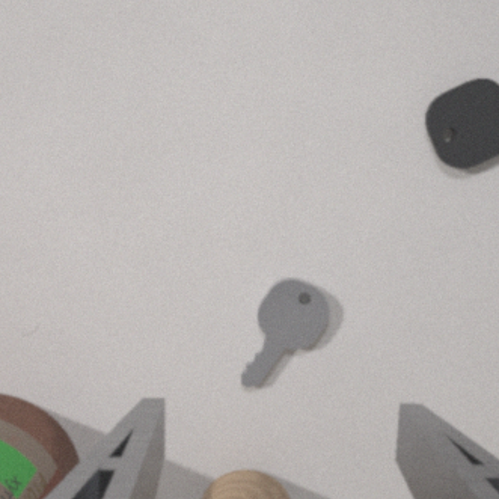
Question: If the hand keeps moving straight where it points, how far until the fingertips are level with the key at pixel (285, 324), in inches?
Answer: 2.8 inches

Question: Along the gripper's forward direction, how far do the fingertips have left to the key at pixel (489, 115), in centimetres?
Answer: 6.7 centimetres

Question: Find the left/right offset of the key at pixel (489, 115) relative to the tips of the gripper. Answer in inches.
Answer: right: 2.6 inches

